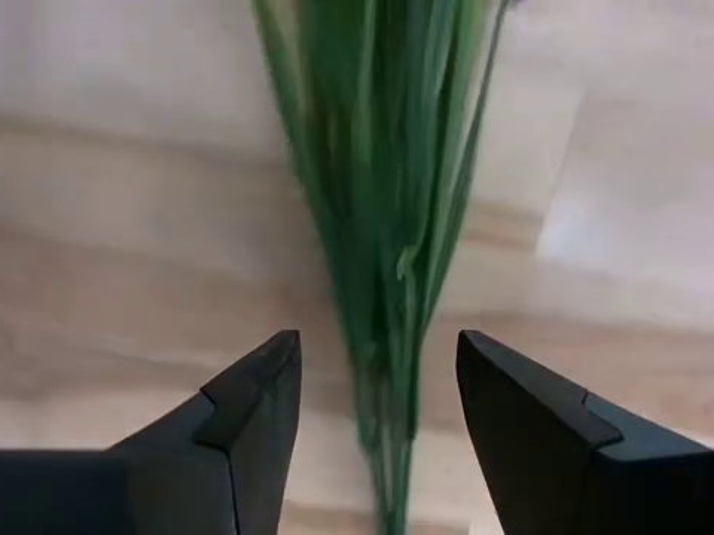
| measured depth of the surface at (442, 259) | 12.6 centimeters. |
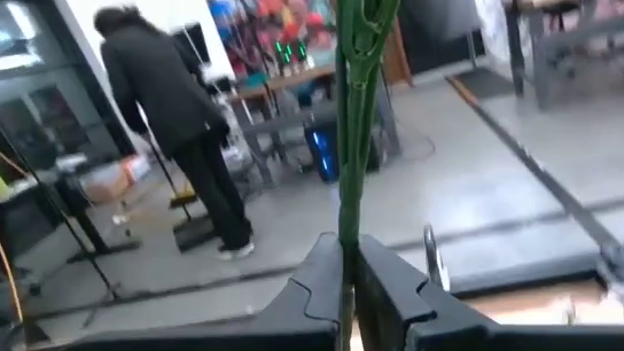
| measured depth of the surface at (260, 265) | 221.1 centimeters. |
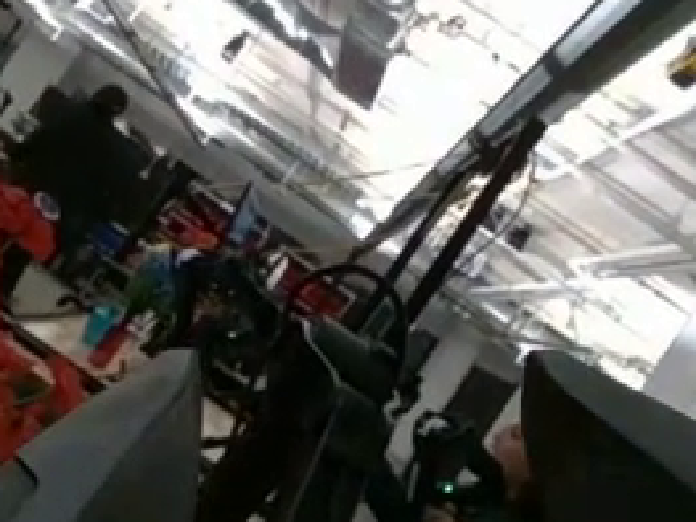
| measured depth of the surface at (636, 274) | 488.4 centimeters. |
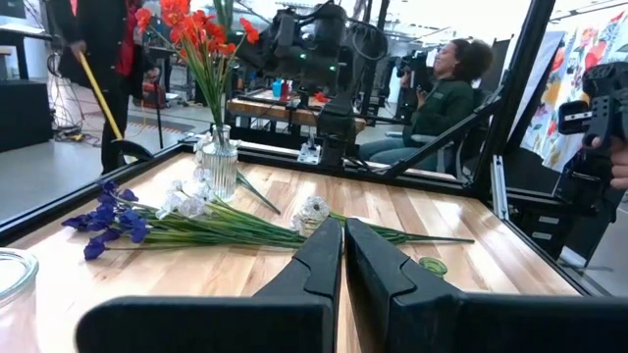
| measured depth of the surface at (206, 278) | 36.0 centimeters. |
